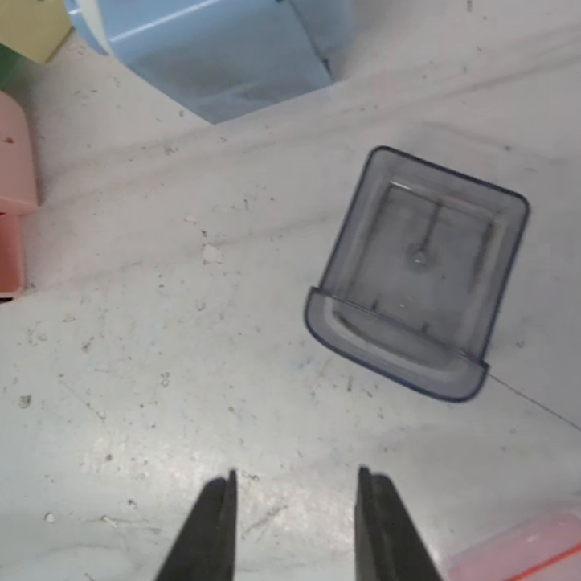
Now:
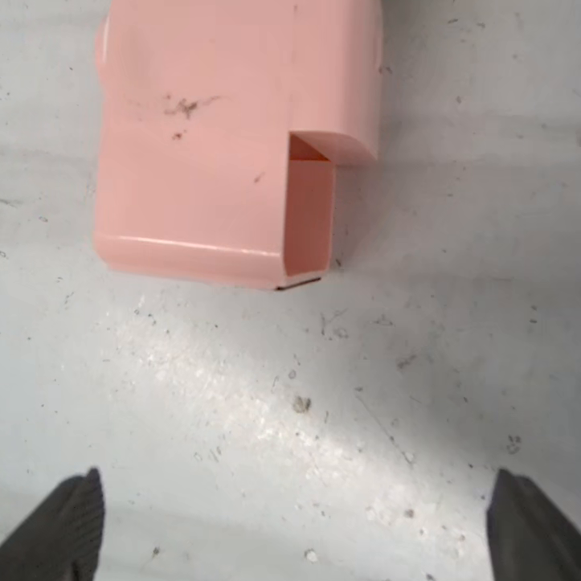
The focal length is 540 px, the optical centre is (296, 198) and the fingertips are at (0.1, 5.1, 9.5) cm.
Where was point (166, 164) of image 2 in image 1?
out of view
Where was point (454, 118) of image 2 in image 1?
[89, 159]
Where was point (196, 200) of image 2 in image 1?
out of view
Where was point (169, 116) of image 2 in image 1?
out of view
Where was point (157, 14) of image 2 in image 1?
out of view
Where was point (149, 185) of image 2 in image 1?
out of view
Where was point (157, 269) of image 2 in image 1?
out of view
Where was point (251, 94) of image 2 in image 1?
out of view
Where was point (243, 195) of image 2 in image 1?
out of view
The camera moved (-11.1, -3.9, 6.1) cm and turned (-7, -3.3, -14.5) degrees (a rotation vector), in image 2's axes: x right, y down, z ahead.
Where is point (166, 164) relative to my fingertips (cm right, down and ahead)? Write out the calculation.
In image 1: out of view, so can't triangulate
Estimated depth ≈ 12.5 cm
Right of the camera = (x - centre x) · depth / focal length = (166 - 296) · 12.5 / 540 = -3.0 cm
Down from the camera = (y - centre y) · depth / focal length = (164 - 198) · 12.5 / 540 = -0.8 cm
Offset = (right, down, depth) - fingertips = (-3.0, -0.8, 12.5) - (0.1, 5.1, 9.5) = (-3.1, -5.9, 3.0) cm
Is that point where the fingertips would close? no
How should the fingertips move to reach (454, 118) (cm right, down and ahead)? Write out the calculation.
In image 1: (89, 159)
Lens distortion: small
Without the rotation = (89, 159) rotated by (7, 3.3, 14.5) degrees = (144, 47)
Parallax in x = 144 - 454 = -310 px
Pixels from centre = 144 - 296 = -152 px
Depth = (focal length · move right - pixels from centre · move ahead) / parallax = (540 · (-11.1) - (-152) · 6.1) / (-310) = (-5994 - (-927.2)) / (-310) = -5066.8 / (-310) = 16.3 cm
Right of the camera = (x - centre x) · depth / focal length = (454 - 296) · 16.3 / 540 = 4.8 cm
Down from the camera = (y - centre y) · depth / focal length = (118 - 198) · 16.3 / 540 = -2.4 cm
Offset = (right, down, depth) - fingertips = (4.8, -2.4, 16.3) - (0.1, 5.1, 9.5) = (4.7, -7.5, 6.8) cm
Is that point where the fingertips would close? no
